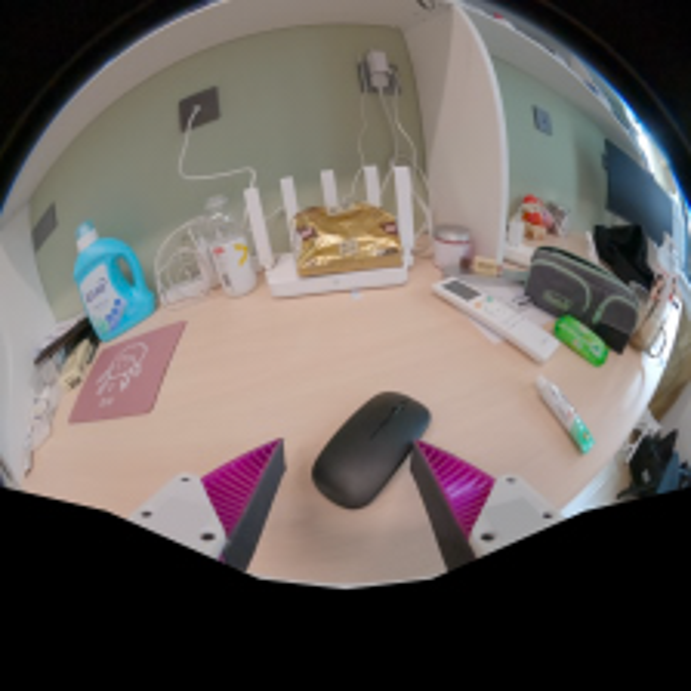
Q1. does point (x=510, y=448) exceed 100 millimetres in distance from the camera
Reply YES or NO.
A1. YES

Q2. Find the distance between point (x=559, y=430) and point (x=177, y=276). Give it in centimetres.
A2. 72.7 centimetres

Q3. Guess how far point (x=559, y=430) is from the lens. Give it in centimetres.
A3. 18.5 centimetres

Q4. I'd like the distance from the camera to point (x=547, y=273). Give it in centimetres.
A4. 28.1 centimetres

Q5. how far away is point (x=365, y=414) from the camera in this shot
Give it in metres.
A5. 0.201 metres

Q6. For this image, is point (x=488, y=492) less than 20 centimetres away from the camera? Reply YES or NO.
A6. YES

